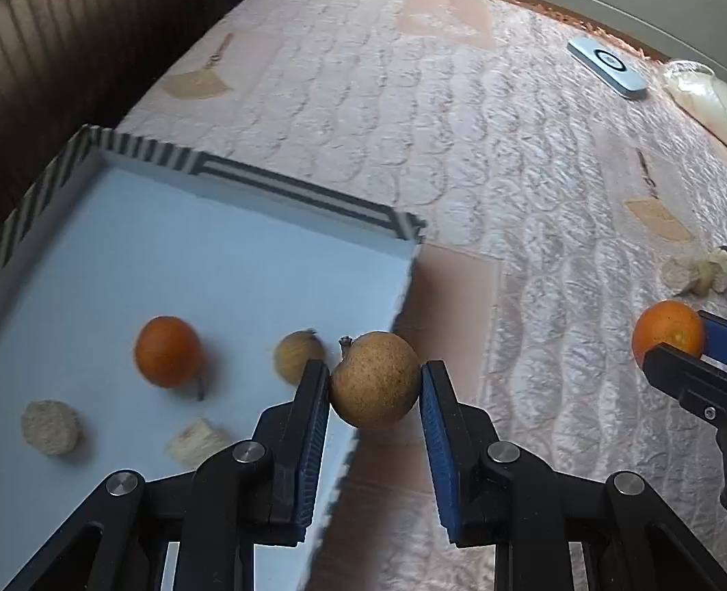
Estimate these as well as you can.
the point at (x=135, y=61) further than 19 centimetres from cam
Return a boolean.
True
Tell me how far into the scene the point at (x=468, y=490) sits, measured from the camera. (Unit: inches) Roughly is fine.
About 3 inches.
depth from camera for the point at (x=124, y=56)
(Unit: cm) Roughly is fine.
About 37 centimetres.
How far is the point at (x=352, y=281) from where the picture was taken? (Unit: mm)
About 220 millimetres.
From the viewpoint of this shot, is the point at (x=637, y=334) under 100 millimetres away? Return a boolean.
False
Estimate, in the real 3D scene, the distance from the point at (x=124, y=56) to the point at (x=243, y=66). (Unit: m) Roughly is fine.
About 0.21 metres.
